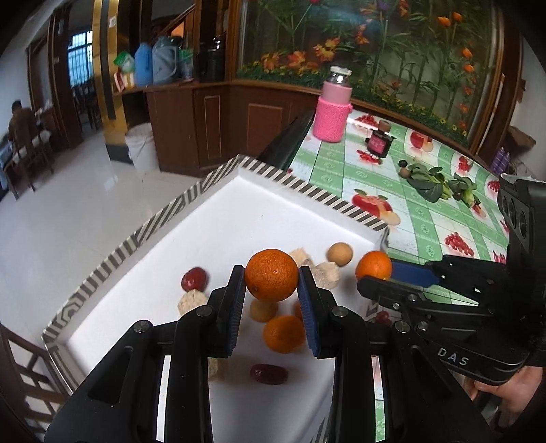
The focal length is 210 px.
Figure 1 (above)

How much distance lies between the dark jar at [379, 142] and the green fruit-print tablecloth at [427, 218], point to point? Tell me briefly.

That's roughly 22.6 cm.

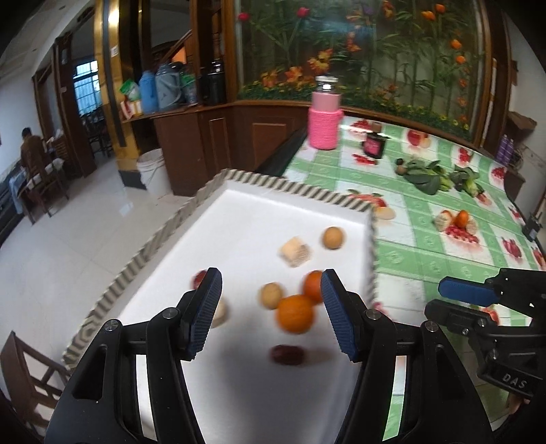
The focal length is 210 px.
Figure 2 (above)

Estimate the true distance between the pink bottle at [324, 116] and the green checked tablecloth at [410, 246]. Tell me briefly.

Straight line: 34.7 cm.

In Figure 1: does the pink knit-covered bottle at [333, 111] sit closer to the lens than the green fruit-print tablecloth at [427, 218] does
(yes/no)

No.

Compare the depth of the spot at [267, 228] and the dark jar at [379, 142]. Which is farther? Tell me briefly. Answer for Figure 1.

The dark jar at [379, 142].

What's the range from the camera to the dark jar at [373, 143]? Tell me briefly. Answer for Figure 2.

I'd estimate 45.3 cm.

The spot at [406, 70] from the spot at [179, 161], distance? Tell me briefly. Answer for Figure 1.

Around 174.4 cm, point to point.

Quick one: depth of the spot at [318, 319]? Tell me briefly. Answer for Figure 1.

The camera is 7.6 cm from the spot at [318, 319].

